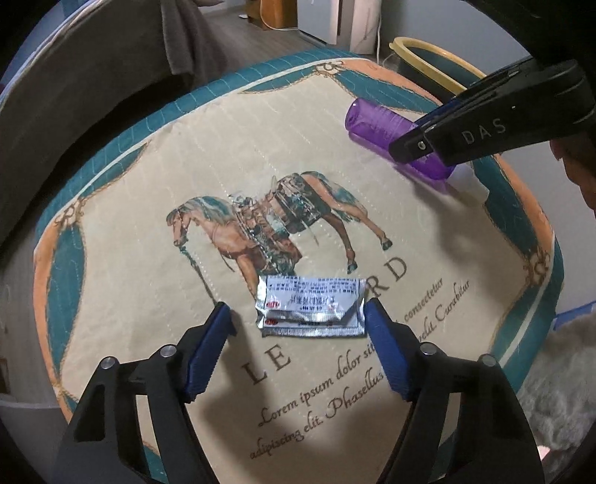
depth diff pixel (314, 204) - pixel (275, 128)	-27 mm.
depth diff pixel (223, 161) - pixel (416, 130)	50 mm.
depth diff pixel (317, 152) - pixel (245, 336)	47 mm.
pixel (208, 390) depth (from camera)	101 mm.
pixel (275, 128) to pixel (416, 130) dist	112 mm.
